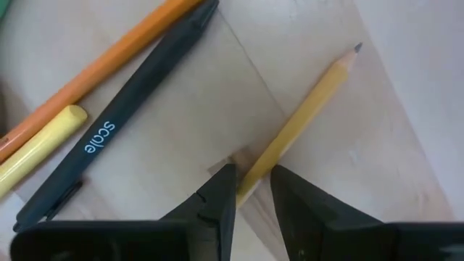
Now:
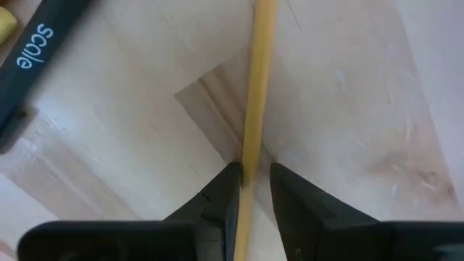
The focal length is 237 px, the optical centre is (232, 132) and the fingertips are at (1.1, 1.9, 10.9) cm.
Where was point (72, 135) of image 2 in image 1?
[116, 199]
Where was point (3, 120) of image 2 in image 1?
[65, 191]
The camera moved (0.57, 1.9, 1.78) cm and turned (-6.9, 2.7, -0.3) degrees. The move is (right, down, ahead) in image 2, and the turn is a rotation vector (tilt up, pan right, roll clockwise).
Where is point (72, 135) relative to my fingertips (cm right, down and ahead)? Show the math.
Match in image 1: (116, 199)
Lens distortion: small
Without the rotation = (116, 199) rotated by (6.9, -2.7, 0.3) degrees = (105, 170)
Parallax in y = 170 - 135 = 35 px
Pixels from centre = 170 - 132 = 38 px
Depth = (focal length * move down - pixels from centre * move ahead) / parallax = (237 * 1.9 - 38 * 1.78) / 35 = (450.3 - 67.64) / 35 = 382.66 / 35 = 10.9 cm
Right of the camera ≈ -7.5 cm
Down from the camera ≈ 0.2 cm
From the fingertips = (right, down, depth) - fingertips = (-7.5, 0.2, 10.9) - (1.1, 1.9, 10.9) = (-8.6, -1.7, 0.0) cm
Between the fingers? no
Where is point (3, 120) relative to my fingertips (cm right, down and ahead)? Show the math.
Match in image 1: (65, 191)
Lens distortion: small
Without the rotation = (65, 191) rotated by (6.9, -2.7, 0.3) degrees = (52, 162)
Parallax in x = 52 - 3 = 49 px
Pixels from centre = 52 - 232 = -180 px
Depth = (focal length * move right - pixels from centre * move ahead) / parallax = (237 * 0.57 - (-180) * 1.78) / 49 = (135.09 - (-320.4)) / 49 = 455.49 / 49 = 9.3 cm
Right of the camera = (x - centre x) * depth / focal length = (3 - 232) * 9.3 / 237 = -9.0 cm
Down from the camera = (y - centre y) * depth / focal length = (120 - 132) * 9.3 / 237 = -0.5 cm
From the fingertips = (right, down, depth) - fingertips = (-9.0, -0.5, 9.3) - (1.1, 1.9, 10.9) = (-10.1, -2.4, -1.6) cm
Between the fingers? no
